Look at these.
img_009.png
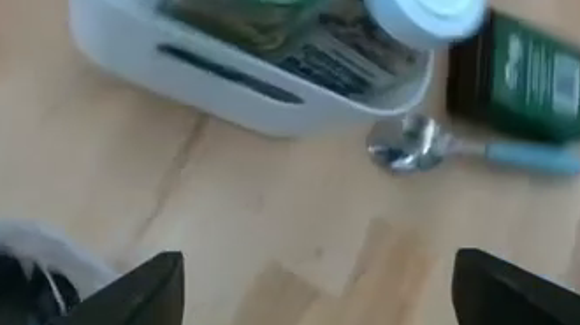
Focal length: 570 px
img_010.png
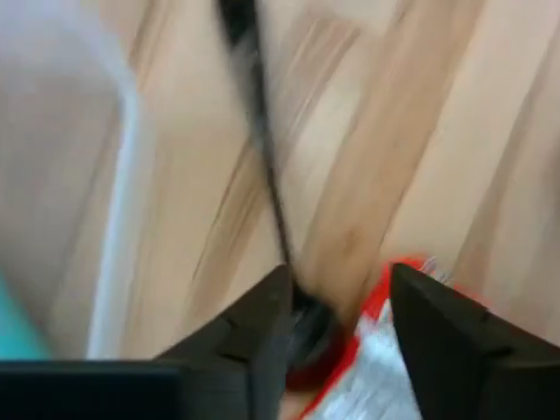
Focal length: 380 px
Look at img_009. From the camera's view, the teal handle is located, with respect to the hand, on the right.
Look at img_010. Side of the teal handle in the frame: left.
